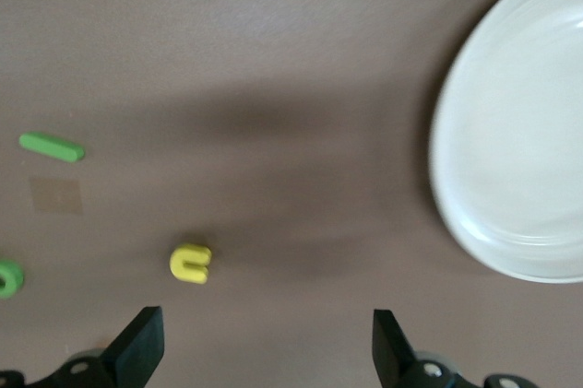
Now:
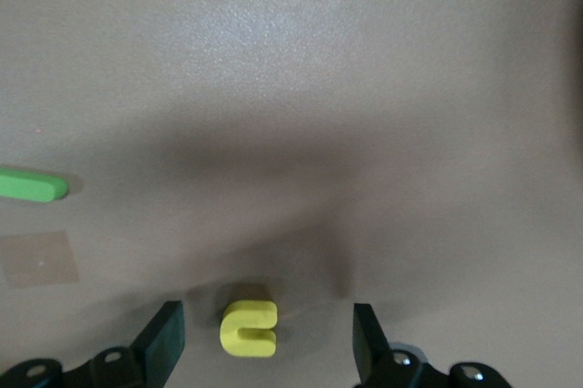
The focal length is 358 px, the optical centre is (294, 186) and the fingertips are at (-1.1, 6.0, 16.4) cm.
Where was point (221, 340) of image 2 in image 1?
[171, 267]
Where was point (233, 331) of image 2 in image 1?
[179, 262]
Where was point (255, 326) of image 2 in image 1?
[195, 262]
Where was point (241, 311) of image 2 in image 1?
[186, 250]
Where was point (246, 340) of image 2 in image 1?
[188, 269]
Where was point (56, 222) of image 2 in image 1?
[73, 174]
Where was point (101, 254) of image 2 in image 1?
[101, 199]
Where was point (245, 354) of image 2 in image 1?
[186, 279]
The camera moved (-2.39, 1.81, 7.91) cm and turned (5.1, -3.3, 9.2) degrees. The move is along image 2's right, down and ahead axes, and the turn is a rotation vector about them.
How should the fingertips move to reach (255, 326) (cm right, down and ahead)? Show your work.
Same point in image 1: (195, 262)
Lens distortion: small, but the point shifts too little to triangulate reliably
Depth by eye: about 15.2 cm
Right of the camera = (x - centre x) * depth / focal length = (255 - 294) * 15.2 / 358 = -1.7 cm
Down from the camera = (y - centre y) * depth / focal length = (326 - 186) * 15.2 / 358 = 5.9 cm
Offset = (right, down, depth) - fingertips = (-1.7, 5.9, 15.2) - (-1.1, 6.0, 16.4) = (-0.6, -0.1, -1.2) cm
Would the fingertips close on that exact spot? yes
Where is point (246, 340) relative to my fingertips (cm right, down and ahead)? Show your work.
Same point in image 1: (188, 269)
Lens distortion: small
With the camera's turn undone = (188, 269) rotated by (-5.1, 3.3, -9.2) degrees = (225, 316)
Disparity in y = 316 - 340 = -24 px
Pixels from centre = 316 - 186 = 130 px
Depth = (focal length * move down - pixels from centre * move ahead) / disparity = (358 * 1.81 - 130 * 7.91) / (-24) = (647.98 - 1028.3) / (-24) = -380.32 / (-24) = 15.8 cm
Right of the camera = (x - centre x) * depth / focal length = (246 - 294) * 15.8 / 358 = -2.1 cm
Down from the camera = (y - centre y) * depth / focal length = (340 - 186) * 15.8 / 358 = 6.8 cm
Offset = (right, down, depth) - fingertips = (-2.1, 6.8, 15.8) - (-1.1, 6.0, 16.4) = (-1.0, 0.8, -0.6) cm
Would the fingertips close on that exact spot? yes
